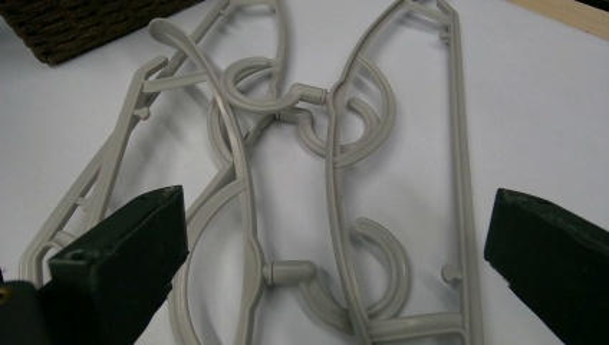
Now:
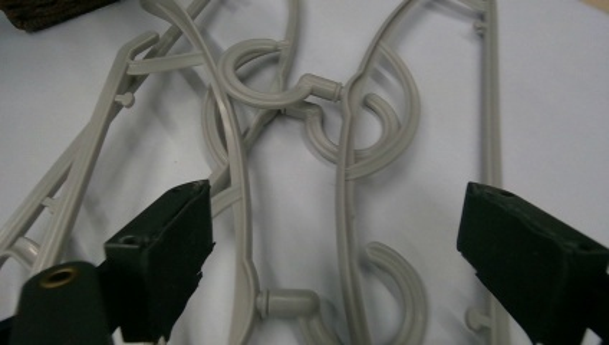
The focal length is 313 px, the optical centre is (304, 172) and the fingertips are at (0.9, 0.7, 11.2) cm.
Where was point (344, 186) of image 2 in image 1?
[332, 173]
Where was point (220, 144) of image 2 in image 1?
[224, 146]
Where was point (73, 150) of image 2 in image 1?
[101, 155]
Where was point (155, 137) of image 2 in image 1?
[167, 146]
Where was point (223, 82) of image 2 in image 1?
[225, 93]
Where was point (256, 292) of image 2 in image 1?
[262, 264]
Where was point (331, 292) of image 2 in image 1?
[326, 261]
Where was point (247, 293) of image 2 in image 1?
[255, 265]
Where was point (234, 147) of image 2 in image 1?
[238, 147]
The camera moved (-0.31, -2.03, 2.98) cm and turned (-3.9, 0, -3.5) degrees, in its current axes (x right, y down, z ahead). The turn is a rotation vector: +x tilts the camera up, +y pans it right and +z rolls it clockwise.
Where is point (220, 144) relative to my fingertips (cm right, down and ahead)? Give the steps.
Match in image 1: (224, 146)
Lens distortion: small
Corrected for the turn = (224, 146) rotated by (3.9, 0, 3.5) degrees = (226, 120)
Disparity in y = 120 − 144 = -24 px
Pixels from centre = 120 − 172 = -52 px
Depth = (focal length × move down − pixels from centre × move ahead) / disparity = (313 × (-2.03) − (-52) × 2.98) / (-24) = (-635.39 − (-154.96)) / (-24) = -480.43 / (-24) = 20.0 cm
Right of the camera = (x − centre x) × depth / focal length = (220 − 304) × 20.0 / 313 = -5.4 cm
Down from the camera = (y − centre y) × depth / focal length = (144 − 172) × 20.0 / 313 = -1.8 cm
Offset = (right, down, depth) − fingertips = (-5.4, -1.8, 20.0) − (0.9, 0.7, 11.2) = (-6.3, -2.5, 8.8) cm
Between the fingers? no
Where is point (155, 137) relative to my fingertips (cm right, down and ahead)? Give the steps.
Match in image 1: (167, 146)
Lens distortion: small
Corrected for the turn = (167, 146) rotated by (3.9, 0, 3.5) degrees = (168, 116)
Disparity in y = 116 − 137 = -21 px
Pixels from centre = 116 − 172 = -56 px
Depth = (focal length × move down − pixels from centre × move ahead) / disparity = (313 × (-2.03) − (-56) × 2.98) / (-21) = (-635.39 − (-166.88)) / (-21) = -468.51 / (-21) = 22.3 cm
Right of the camera = (x − centre x) × depth / focal length = (155 − 304) × 22.3 / 313 = -10.6 cm
Down from the camera = (y − centre y) × depth / focal length = (137 − 172) × 22.3 / 313 = -2.5 cm
Offset = (right, down, depth) − fingertips = (-10.6, -2.5, 22.3) − (0.9, 0.7, 11.2) = (-11.5, -3.2, 11.1) cm
Between the fingers? no
